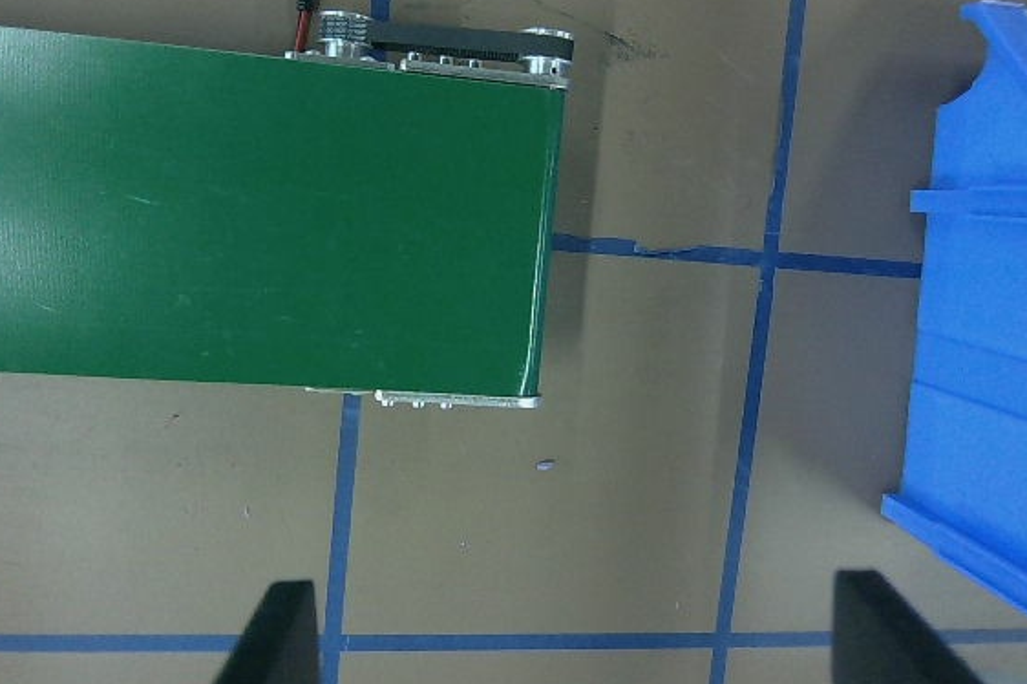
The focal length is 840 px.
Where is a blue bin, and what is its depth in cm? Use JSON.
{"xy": [995, 467], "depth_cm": 45.2}
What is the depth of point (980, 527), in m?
0.459
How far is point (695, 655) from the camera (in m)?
0.520
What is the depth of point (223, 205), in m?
0.378
